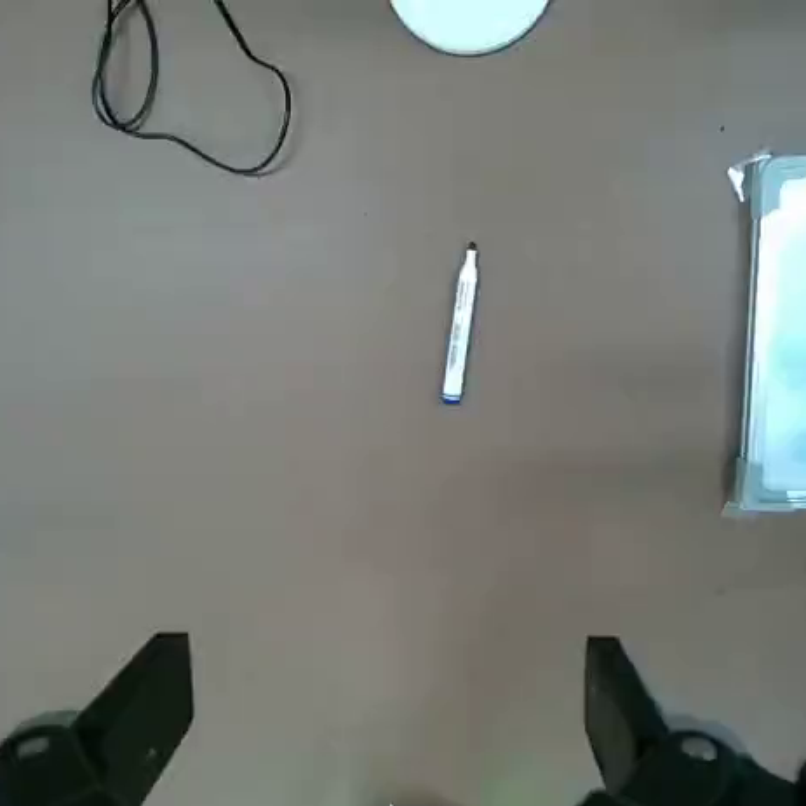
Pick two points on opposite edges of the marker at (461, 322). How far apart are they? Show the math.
True size ≈ 13.7 cm
Endpoints: (450, 403), (472, 243)
Size in the image = √((472 − 450)² + (403 − 243)²) = 162 px
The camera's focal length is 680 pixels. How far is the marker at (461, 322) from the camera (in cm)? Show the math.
Distance from the camera = focal length × true size ÷ size in the image = 680 × 13.7 ÷ 162 = 57.5 cm
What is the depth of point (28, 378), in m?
0.60
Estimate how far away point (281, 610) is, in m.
0.64
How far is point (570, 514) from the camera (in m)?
0.61
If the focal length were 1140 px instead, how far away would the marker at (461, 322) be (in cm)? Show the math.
Distance from the camera = focal length × true size ÷ size in the image = 1140 × 13.7 ÷ 162 = 96.4 cm
